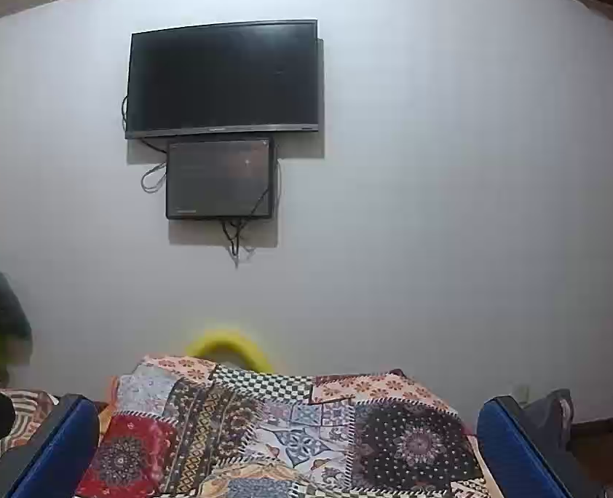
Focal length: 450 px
distance from camera to the bedspread at pixel (226, 478) (feet)? No need to be exact. Leave out the unit.
Answer:
2
How far is pixel (85, 161) from where the picture was taken (feet)? No need to be exact. Leave out the unit.
Answer:
5
please estimate depth for pixel (249, 52)
Report lengths in feet. No need to be exact. Leave out the unit.
Answer:
5
How far back from the lens is pixel (126, 33) (feet)? No need to be exact. Leave out the unit.
Answer:
5
For this image, is pixel (4, 33) less than 2 feet away from the camera?
Answer:
Nope
Give the depth of pixel (150, 220) relative to the camera. Report lengths in feet. No need to be exact. Leave out the unit.
Answer:
5
